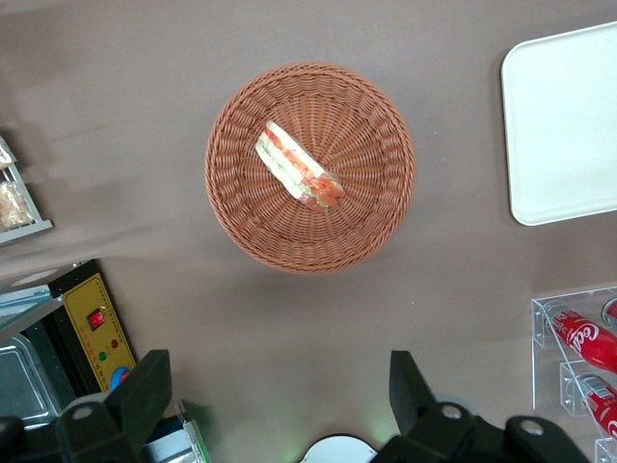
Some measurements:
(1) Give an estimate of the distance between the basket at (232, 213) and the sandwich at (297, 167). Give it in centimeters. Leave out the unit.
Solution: 14.1
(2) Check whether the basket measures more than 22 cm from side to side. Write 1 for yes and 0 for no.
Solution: 1
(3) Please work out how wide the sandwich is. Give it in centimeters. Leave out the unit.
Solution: 5.0
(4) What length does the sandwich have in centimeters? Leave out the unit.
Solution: 14.6
